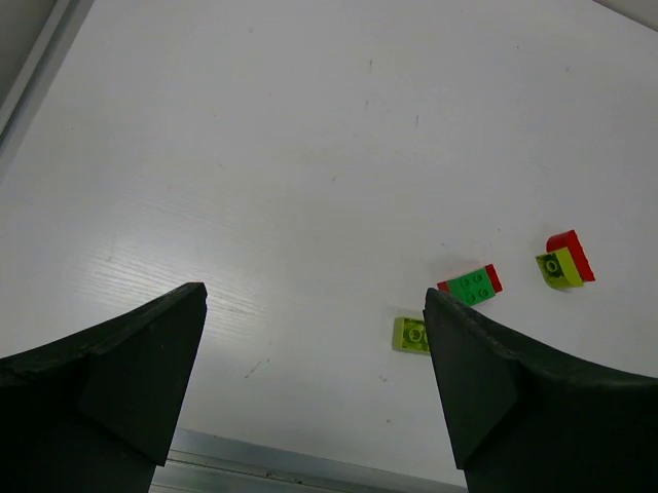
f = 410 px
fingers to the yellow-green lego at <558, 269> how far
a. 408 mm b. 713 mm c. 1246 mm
a
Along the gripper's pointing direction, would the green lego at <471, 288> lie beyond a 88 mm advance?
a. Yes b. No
a
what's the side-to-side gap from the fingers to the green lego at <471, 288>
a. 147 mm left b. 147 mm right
b
